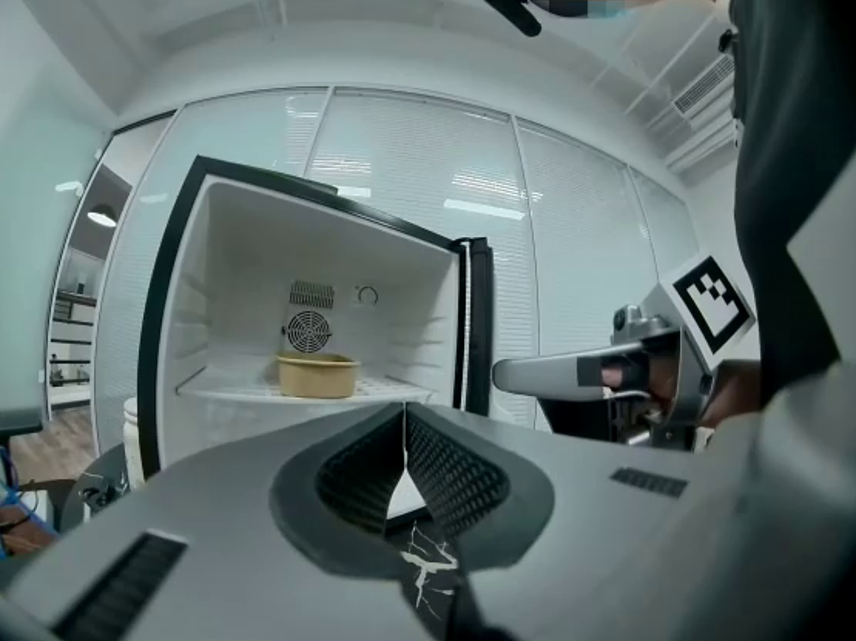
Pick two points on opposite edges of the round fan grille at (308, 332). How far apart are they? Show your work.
True size ≈ 8.0 cm
Edge pixels: (287, 332), (329, 332)
Apparent size = 329 - 287 = 42 px
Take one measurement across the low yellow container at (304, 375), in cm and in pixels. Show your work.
True size ≈ 9.9 cm
Edge pixels: (280, 374), (356, 378)
Apparent size = sqrt((356 - 280)^2 + (378 - 374)^2) = 76 px
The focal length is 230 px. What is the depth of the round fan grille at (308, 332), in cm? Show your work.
Distance from the camera = focal length * true size / apparent size = 230 * 8.0 / 42 = 43.8 cm
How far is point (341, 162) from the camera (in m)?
0.983
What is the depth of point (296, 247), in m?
0.360
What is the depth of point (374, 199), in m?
0.959
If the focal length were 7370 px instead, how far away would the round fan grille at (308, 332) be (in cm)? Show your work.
Distance from the camera = focal length * true size / apparent size = 7370 * 8.0 / 42 = 1403.8 cm
